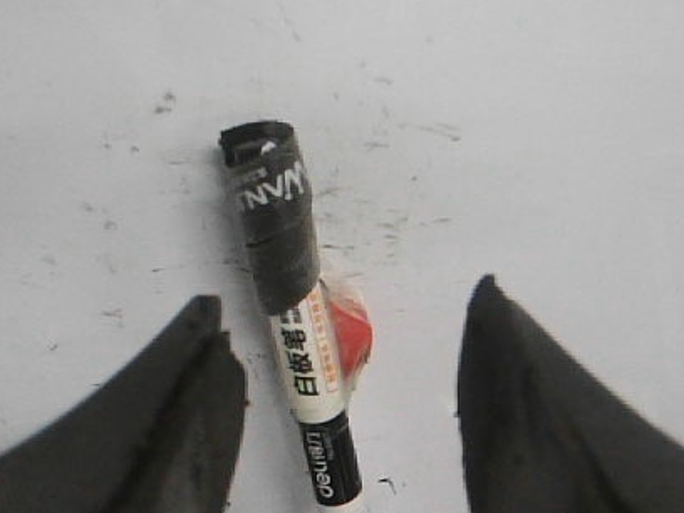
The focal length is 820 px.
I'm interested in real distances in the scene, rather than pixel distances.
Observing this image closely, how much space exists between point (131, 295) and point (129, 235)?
0.77 inches

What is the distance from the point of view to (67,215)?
0.236 m

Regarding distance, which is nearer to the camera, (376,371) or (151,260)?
(151,260)

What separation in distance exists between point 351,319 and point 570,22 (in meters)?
0.104

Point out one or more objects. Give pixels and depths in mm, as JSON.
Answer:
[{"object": "whiteboard", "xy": [658, 54], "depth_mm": 219}, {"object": "marker", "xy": [294, 344], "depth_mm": 226}]

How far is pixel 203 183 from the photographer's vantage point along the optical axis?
0.761 ft

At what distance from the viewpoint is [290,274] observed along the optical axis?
0.213 metres

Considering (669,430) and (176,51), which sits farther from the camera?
(669,430)

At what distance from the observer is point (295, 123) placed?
225 mm

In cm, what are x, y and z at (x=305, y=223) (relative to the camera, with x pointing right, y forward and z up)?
(-0.9, 21.4, 0.9)

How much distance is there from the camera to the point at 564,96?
22.4 centimetres

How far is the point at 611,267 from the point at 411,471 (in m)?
0.094

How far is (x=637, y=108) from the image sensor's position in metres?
0.226

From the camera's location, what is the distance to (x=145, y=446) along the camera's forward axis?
0.081 metres

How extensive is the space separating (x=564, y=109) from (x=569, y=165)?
17 millimetres

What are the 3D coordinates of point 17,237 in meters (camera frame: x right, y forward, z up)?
(-0.093, 0.239, 0.006)

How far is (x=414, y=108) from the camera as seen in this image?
0.224 metres
